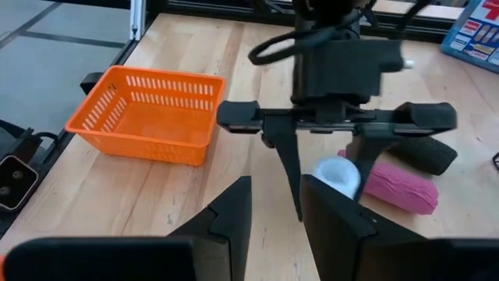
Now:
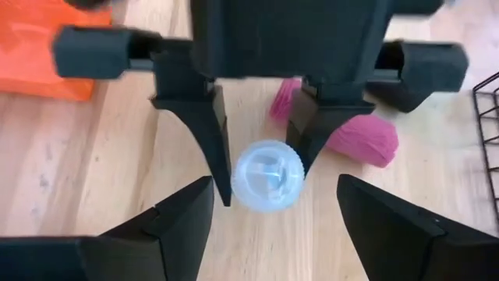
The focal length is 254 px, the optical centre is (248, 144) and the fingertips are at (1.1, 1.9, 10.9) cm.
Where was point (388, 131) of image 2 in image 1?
[427, 184]
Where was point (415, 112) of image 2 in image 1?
[446, 174]
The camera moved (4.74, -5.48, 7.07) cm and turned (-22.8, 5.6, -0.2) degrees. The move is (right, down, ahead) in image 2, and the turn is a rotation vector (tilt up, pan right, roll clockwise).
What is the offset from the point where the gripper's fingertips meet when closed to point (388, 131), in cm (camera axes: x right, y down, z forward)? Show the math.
In image 1: (427, 184)
Lens distortion: small
Without the rotation = (427, 184) rotated by (22.8, -5.6, 0.2) degrees = (395, 83)
Parallax in y = 83 - 131 = -48 px
Pixels from centre = 83 - 144 = -61 px
Depth = (focal length · move down - pixels from centre · move ahead) / parallax = (254 · (-5.48) - (-61) · 7.07) / (-48) = (-1391.92 - (-431.27)) / (-48) = -960.65 / (-48) = 20.0 cm
Right of the camera = (x - centre x) · depth / focal length = (388 - 248) · 20.0 / 254 = 11.0 cm
Down from the camera = (y - centre y) · depth / focal length = (131 - 144) · 20.0 / 254 = -1.0 cm
Offset = (right, down, depth) - fingertips = (11.0, -1.0, 20.0) - (1.1, 1.9, 10.9) = (9.9, -2.9, 9.1) cm
Would the fingertips close on that exact spot? no
